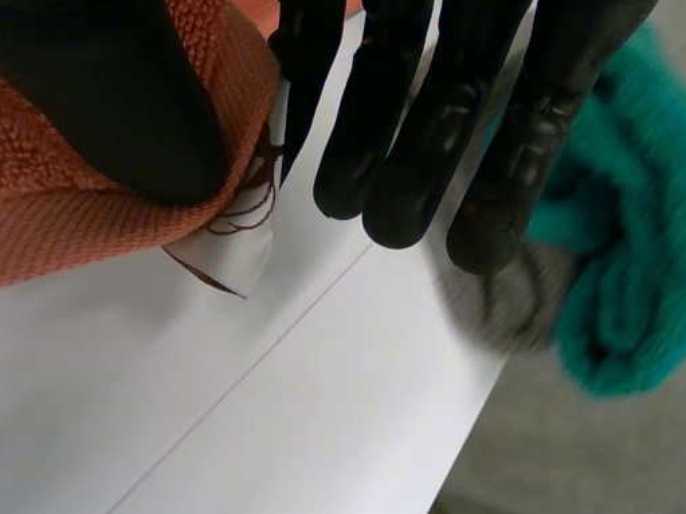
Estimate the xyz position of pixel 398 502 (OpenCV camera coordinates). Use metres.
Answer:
(0.027, 0.119, 0.255)

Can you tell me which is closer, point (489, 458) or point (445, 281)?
point (445, 281)

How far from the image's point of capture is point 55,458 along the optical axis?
15.3 centimetres

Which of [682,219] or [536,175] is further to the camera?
[682,219]

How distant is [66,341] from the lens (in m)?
0.158

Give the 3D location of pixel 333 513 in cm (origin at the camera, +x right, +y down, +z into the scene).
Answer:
(-0.4, 11.1, 22.6)

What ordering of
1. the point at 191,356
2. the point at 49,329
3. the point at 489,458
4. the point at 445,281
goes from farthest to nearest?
1. the point at 489,458
2. the point at 445,281
3. the point at 191,356
4. the point at 49,329

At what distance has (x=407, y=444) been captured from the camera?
0.265m

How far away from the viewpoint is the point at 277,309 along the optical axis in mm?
217

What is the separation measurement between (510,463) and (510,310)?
0.923 m

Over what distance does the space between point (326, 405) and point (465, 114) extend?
0.483ft

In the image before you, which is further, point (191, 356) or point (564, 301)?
point (564, 301)

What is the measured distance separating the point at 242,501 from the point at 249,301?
0.075 meters

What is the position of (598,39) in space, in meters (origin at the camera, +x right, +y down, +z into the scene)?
(0.050, -0.042, 0.105)

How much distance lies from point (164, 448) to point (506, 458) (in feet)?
3.421

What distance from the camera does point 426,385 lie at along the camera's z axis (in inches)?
11.06

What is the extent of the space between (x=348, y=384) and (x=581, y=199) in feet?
0.446

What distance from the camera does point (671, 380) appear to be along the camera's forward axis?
2.549 ft

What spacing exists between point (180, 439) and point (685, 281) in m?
0.195

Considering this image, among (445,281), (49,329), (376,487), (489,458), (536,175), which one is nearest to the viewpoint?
(536,175)

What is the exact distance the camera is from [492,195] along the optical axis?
0.118 meters

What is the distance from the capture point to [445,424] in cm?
28.9

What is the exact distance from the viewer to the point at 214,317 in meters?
0.196
